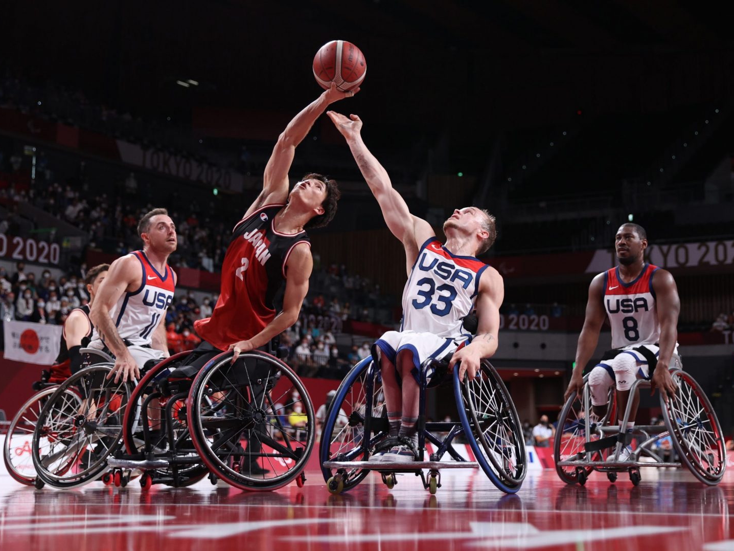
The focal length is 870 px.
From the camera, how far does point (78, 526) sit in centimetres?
274

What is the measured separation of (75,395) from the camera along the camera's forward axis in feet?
16.7

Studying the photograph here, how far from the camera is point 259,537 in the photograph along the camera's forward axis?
2.41 metres

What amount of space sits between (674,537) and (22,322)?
14.5 metres

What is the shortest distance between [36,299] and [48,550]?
48.1 feet

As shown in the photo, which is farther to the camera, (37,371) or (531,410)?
(531,410)

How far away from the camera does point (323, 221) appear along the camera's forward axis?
4.99m

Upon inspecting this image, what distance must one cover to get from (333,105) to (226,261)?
2687 centimetres

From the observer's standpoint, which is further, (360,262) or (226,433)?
(360,262)

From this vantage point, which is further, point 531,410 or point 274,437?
point 531,410

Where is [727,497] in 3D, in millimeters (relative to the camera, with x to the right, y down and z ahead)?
(1806, 1111, 4393)

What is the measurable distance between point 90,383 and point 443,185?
27084mm

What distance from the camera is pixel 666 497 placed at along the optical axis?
4.40 m

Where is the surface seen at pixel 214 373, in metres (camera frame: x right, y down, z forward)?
(-0.79, 0.51, 4.52)

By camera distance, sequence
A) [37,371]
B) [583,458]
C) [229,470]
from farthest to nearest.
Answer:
[37,371] > [583,458] > [229,470]

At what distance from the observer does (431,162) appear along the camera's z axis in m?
31.8

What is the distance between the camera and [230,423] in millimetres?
4358

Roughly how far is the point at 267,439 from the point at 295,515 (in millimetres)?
1287

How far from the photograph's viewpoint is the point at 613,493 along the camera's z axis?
4.87m

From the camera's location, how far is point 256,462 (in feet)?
14.8

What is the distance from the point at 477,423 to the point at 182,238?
827 inches

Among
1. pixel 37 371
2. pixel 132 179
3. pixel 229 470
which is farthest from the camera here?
pixel 132 179

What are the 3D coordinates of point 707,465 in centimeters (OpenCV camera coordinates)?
(224, 125, 577)
